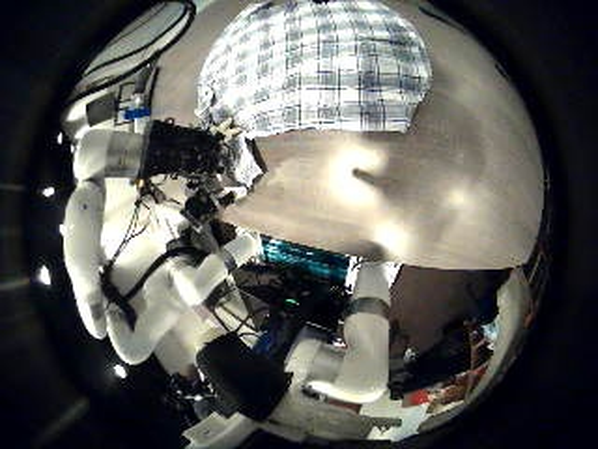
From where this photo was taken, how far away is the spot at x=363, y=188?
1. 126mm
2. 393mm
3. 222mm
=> 3.
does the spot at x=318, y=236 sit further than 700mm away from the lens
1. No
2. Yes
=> 1.
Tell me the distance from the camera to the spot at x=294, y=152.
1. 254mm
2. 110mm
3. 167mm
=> 1.
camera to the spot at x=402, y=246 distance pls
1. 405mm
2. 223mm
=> 2.
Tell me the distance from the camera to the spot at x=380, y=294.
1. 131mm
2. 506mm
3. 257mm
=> 3.
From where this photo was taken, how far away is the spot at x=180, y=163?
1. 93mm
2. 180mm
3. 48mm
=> 2.
